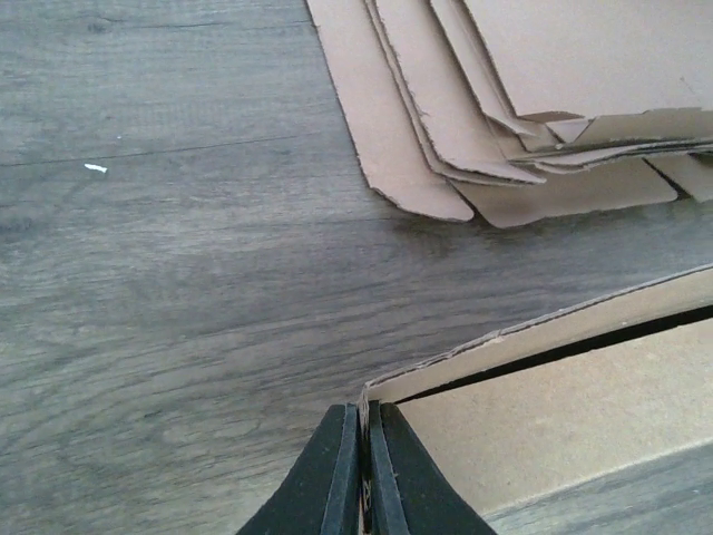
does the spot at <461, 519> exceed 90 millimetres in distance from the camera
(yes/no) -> no
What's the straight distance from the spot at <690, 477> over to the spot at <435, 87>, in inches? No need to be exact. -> 12 inches
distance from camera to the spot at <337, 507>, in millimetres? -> 57 millimetres
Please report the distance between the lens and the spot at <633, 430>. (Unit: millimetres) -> 112 millimetres
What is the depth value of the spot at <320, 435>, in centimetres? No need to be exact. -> 8 centimetres
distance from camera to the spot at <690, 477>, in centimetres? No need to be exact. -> 24 centimetres
